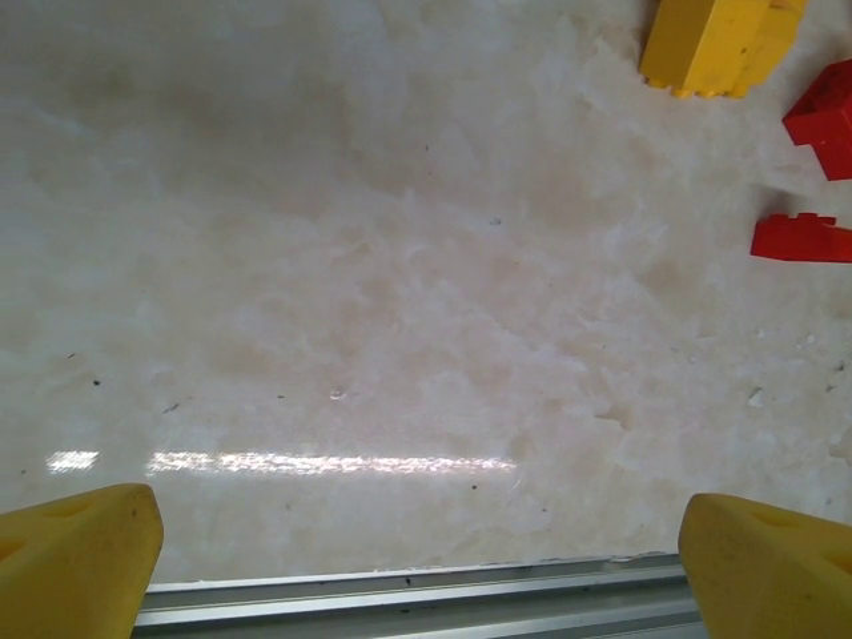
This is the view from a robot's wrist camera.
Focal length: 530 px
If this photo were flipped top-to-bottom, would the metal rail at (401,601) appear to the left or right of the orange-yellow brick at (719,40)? left
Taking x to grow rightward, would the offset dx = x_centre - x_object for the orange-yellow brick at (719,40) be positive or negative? negative
